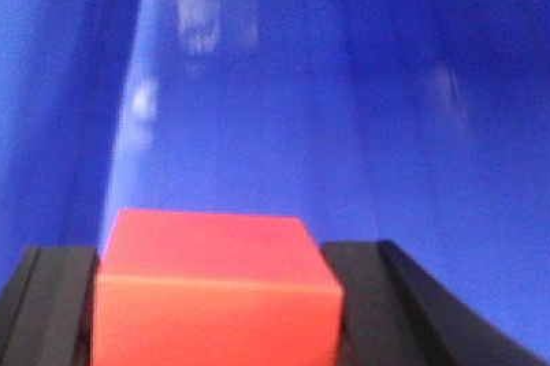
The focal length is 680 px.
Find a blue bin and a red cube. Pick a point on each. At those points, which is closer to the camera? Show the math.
Blue bin: at (352, 18), depth ~ 50.3 cm
Red cube: at (215, 329), depth ~ 9.0 cm
Comparison: 9.0 < 50.3
Closer to the camera: red cube
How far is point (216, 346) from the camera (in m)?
0.09
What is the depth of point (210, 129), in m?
0.45
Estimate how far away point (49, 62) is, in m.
0.41
